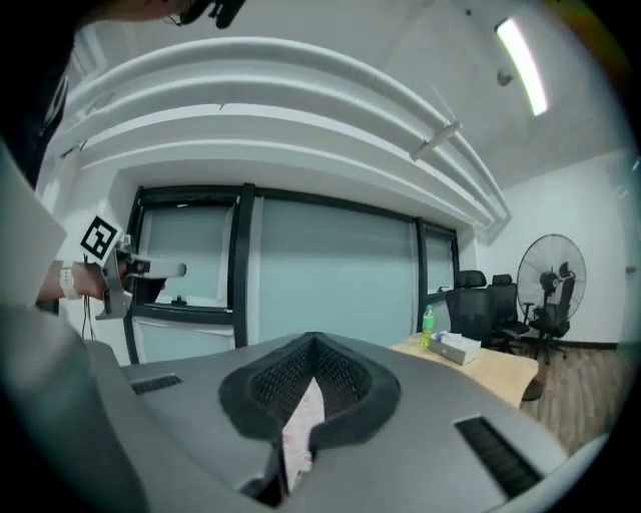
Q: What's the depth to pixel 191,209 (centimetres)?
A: 85.9
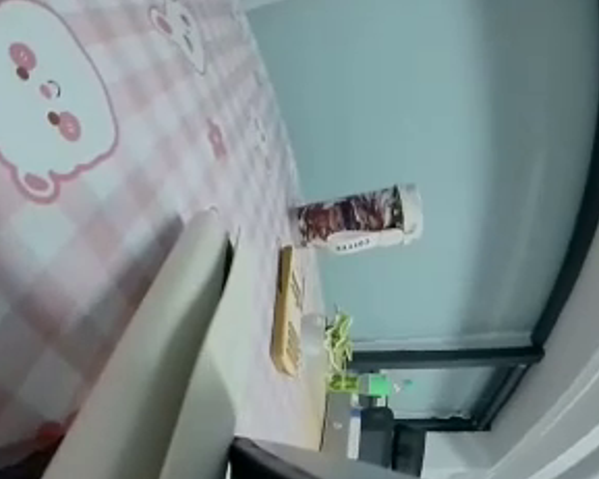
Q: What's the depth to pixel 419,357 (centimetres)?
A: 158.7
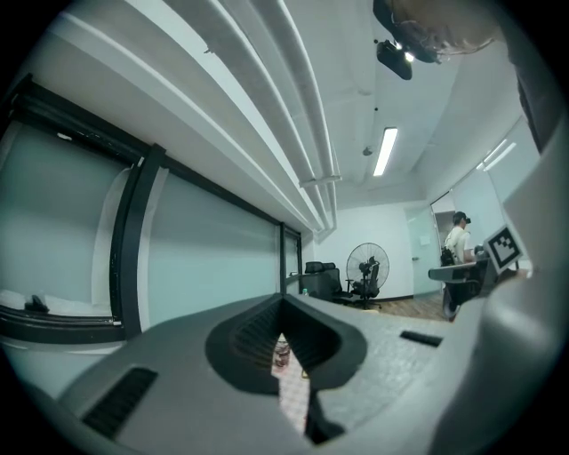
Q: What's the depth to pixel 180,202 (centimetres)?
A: 70.7
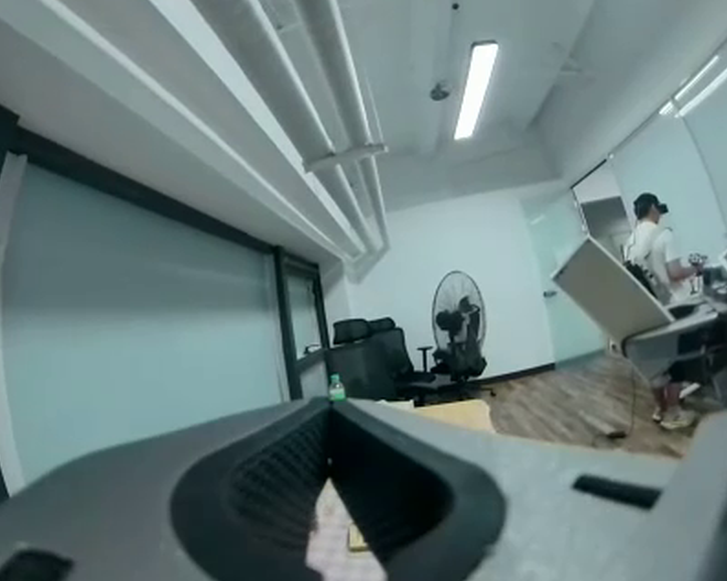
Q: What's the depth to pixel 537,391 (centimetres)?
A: 274.9
